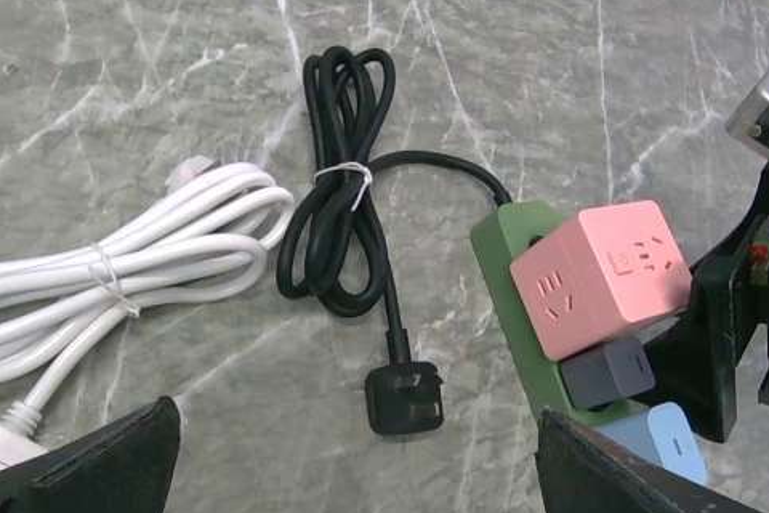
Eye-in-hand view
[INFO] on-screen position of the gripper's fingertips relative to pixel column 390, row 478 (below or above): above
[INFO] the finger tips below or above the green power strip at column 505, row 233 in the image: below
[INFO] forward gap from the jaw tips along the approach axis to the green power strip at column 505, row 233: 19.6 cm
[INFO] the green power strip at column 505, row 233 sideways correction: right by 7.4 cm
